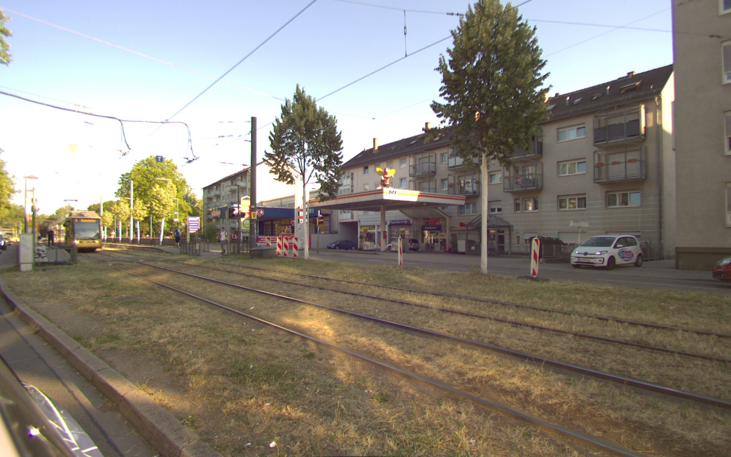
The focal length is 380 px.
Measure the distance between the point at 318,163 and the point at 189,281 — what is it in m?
8.12

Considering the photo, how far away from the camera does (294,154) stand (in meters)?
16.7

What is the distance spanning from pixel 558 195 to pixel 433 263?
731 inches

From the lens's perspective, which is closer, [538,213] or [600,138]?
[600,138]

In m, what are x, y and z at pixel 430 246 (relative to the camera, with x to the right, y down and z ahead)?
(8.28, 2.21, 44.35)

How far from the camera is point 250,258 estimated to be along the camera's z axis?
2196 cm

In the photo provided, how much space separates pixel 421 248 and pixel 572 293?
38037 millimetres

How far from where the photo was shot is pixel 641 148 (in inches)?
1100

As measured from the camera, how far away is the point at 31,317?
6.38 meters

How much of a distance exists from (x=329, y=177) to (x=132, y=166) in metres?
73.9

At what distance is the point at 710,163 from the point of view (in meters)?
14.9

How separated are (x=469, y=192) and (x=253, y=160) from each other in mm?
25358

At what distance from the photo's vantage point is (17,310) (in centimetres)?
699

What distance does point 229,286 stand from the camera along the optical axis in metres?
10.6

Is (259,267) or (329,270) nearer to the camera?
(329,270)

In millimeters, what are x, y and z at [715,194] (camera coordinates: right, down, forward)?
(13861, -1243, 14817)

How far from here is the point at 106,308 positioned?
686 cm

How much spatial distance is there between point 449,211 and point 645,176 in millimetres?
18174

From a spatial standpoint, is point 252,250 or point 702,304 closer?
point 702,304

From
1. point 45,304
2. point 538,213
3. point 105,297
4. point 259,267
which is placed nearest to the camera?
point 45,304

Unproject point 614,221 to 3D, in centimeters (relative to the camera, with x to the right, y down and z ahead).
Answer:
(2016, -41, 3003)

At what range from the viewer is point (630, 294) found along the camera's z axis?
809 cm

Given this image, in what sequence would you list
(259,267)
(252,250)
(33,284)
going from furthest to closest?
(252,250) > (259,267) > (33,284)
